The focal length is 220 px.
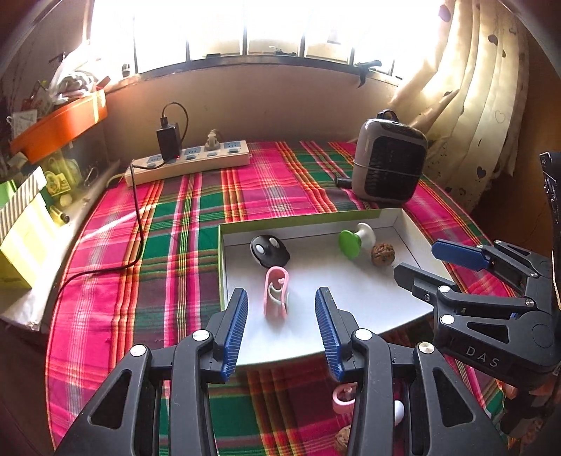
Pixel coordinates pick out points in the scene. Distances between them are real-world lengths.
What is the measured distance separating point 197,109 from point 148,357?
0.54 metres

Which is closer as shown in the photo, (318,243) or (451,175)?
(318,243)

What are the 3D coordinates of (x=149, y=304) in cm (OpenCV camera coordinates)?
(-13.7, 6.9, 18.9)

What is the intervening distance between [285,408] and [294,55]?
2.121 ft

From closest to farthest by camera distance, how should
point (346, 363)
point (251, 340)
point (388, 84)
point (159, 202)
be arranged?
point (346, 363) < point (251, 340) < point (159, 202) < point (388, 84)

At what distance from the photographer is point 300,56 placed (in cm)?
39.0

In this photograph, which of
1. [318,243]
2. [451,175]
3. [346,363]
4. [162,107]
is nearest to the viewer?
[346,363]

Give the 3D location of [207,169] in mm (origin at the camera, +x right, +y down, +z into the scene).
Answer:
(-137, -128, 374)

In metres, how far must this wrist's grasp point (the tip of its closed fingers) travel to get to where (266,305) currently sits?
0.06

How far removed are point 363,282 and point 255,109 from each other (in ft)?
1.52

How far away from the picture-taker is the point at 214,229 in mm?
267

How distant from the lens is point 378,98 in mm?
469

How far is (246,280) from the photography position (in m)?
0.22

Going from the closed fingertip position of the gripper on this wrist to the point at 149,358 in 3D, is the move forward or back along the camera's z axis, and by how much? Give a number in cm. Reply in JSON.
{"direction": "back", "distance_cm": 6.9}

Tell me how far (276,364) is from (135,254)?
0.699ft

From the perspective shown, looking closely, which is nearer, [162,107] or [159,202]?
[159,202]

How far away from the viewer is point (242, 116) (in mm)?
468

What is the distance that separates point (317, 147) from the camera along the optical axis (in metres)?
0.48

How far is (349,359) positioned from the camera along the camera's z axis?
69 millimetres

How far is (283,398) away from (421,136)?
366 millimetres

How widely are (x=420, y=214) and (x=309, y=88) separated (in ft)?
1.29

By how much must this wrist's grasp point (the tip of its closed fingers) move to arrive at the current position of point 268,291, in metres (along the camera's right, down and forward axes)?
(-0.011, 0.013, 0.063)

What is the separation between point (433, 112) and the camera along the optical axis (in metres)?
0.39

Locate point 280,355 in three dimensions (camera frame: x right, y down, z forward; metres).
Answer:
(0.000, 0.099, 0.165)

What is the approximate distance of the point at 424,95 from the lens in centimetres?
39.8

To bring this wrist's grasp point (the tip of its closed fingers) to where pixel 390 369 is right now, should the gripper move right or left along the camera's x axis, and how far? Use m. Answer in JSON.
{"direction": "right", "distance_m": 0.036}
